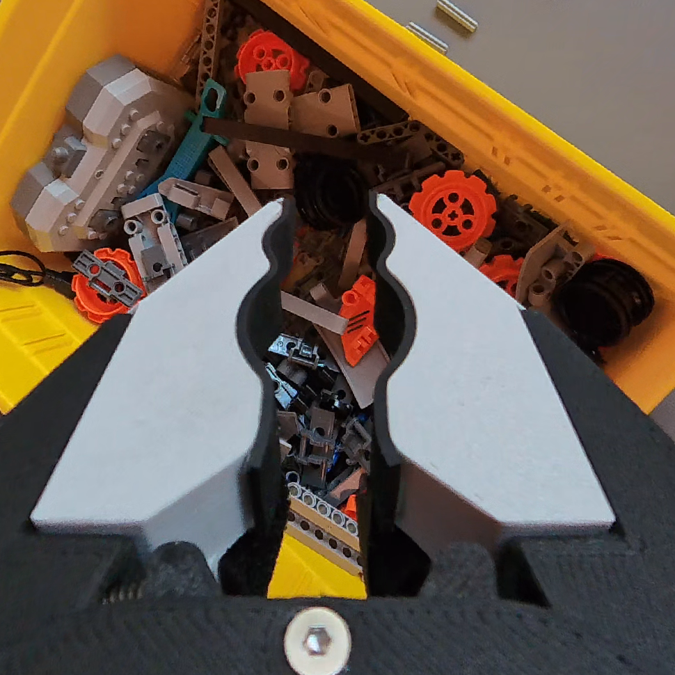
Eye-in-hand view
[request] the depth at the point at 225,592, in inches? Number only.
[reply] 9.4
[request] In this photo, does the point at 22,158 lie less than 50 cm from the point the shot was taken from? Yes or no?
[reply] yes
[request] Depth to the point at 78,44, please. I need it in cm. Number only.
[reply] 23.7
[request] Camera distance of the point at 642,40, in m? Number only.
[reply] 0.232
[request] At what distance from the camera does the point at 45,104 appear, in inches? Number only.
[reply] 9.8
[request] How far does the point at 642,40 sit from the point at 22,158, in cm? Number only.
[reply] 29.5
